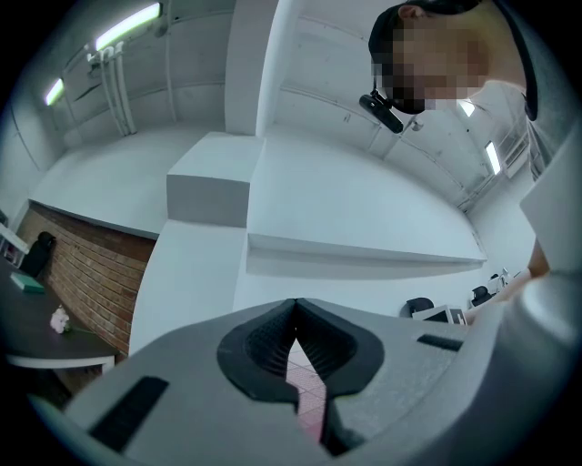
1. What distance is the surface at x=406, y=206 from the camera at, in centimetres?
120.9
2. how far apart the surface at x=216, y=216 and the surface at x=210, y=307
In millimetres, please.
380
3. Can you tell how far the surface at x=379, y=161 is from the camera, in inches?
67.7
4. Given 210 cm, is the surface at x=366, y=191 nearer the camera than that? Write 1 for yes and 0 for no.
1
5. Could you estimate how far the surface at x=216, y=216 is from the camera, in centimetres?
57.5
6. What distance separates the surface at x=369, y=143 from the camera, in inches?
64.5
